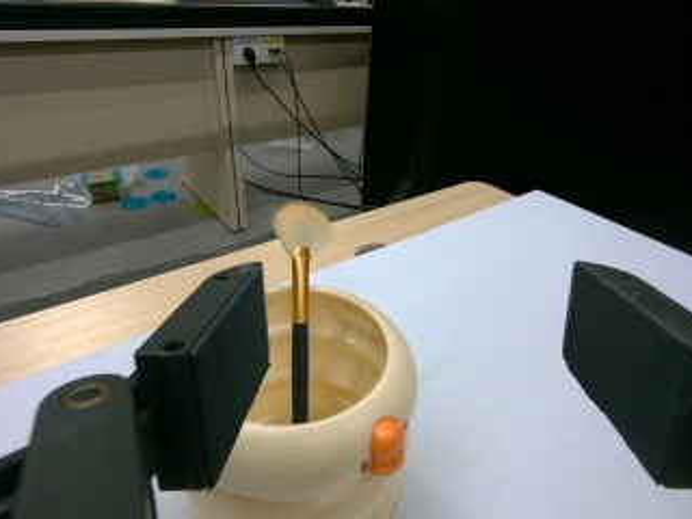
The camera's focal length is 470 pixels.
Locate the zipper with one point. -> No zipper in this image
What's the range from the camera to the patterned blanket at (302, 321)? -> Patterned blanket not found
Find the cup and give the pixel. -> (338, 431)
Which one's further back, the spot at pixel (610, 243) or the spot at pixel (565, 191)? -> The spot at pixel (565, 191)
